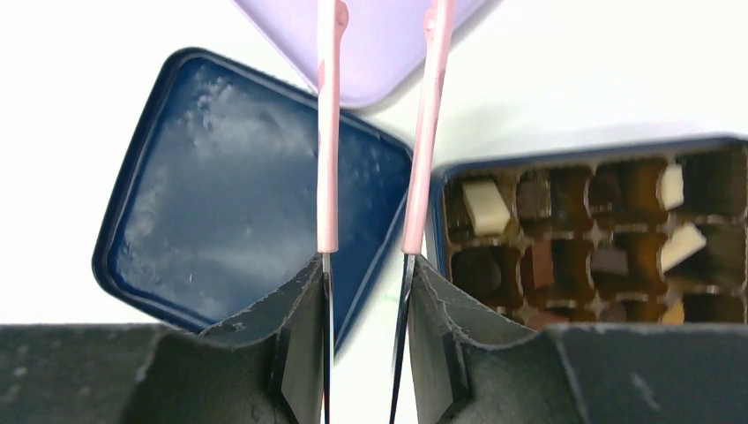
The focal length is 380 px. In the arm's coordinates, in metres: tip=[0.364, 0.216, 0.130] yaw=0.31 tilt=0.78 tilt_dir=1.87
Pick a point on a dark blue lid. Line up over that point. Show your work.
Dark blue lid: at (206, 242)
Going straight down, the gripper lands at: (368, 218)
Offset right in the picture: about -0.117 m
Offset up in the picture: about -0.017 m
Picture right, in the arm's axes = (cos(yaw), sin(yaw)) = (cos(0.31), sin(0.31)) = (0.952, 0.305)
Picture up, in the arm's axes = (-sin(yaw), cos(yaw)) = (-0.305, 0.952)
Move = offset right * picture right + offset up * picture up = -0.117 * (0.952, 0.305) + (-0.017) * (-0.305, 0.952) = (-0.106, -0.052) m
Target = tip + move = (0.364, 0.216) + (-0.106, -0.052) = (0.258, 0.164) m
Distance to move = sqrt((-0.106)^2 + (-0.052)^2) = 0.118 m
Lined up to begin with (within 0.02 m)? 0.118 >= 0.02, so no
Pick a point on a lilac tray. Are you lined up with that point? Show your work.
Lilac tray: at (383, 49)
Going straight down, the gripper lands at: (368, 218)
Offset right in the picture: about 0.009 m
Offset up in the picture: about 0.115 m
Picture right, in the arm's axes = (cos(yaw), sin(yaw)) = (cos(0.31), sin(0.31)) = (0.952, 0.305)
Picture up, in the arm's axes = (-sin(yaw), cos(yaw)) = (-0.305, 0.952)
Move = offset right * picture right + offset up * picture up = 0.009 * (0.952, 0.305) + 0.115 * (-0.305, 0.952) = (-0.027, 0.112) m
Target = tip + move = (0.364, 0.216) + (-0.027, 0.112) = (0.337, 0.328) m
Distance to move = sqrt((-0.027)^2 + 0.112^2) = 0.115 m
Lined up (within 0.02 m)? 0.115 >= 0.02, so no
